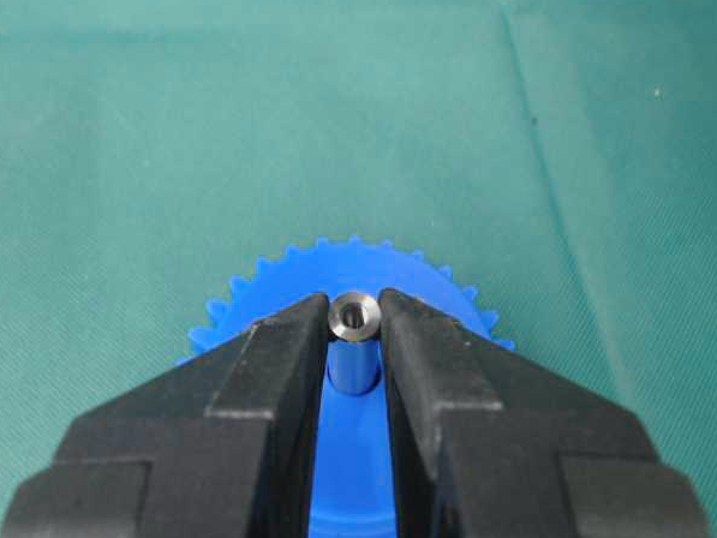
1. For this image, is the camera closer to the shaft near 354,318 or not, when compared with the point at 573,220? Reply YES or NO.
YES
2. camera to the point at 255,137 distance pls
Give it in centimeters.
22.7 cm
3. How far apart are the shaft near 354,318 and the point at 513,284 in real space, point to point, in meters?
0.073 m
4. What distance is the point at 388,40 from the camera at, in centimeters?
24.9 cm
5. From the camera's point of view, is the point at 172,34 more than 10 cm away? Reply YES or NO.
YES
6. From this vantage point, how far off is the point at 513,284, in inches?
8.7 in
